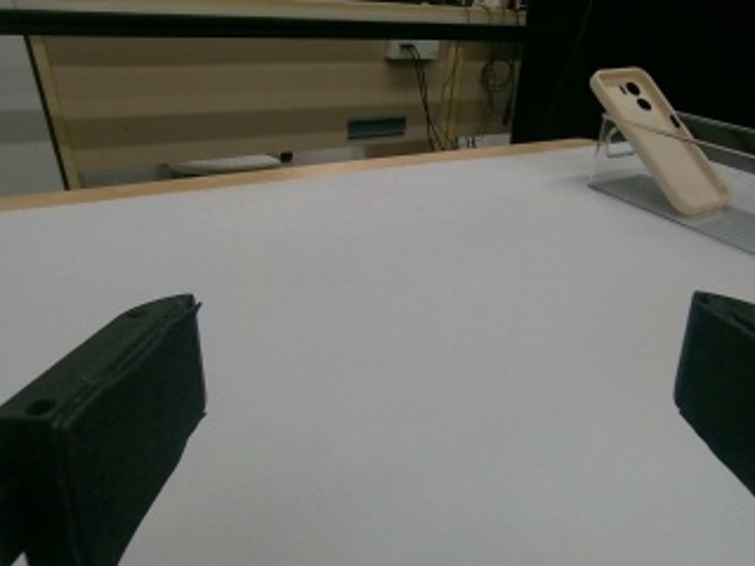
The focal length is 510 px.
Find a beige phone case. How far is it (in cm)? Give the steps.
Pixel: (659, 140)
Edges: (607, 69), (713, 210)
Apparent span = sqrt((713 - 607)^2 + (210 - 69)^2) = 176 px
Real span ≈ 17.6 cm
Depth = focal length * real span / apparent span = 510 * 17.6 / 176 = 51.0 cm
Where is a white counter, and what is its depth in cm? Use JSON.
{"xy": [378, 272], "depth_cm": 34.5}
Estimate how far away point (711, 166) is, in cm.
43.4
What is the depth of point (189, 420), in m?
0.086
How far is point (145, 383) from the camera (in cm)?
7.3
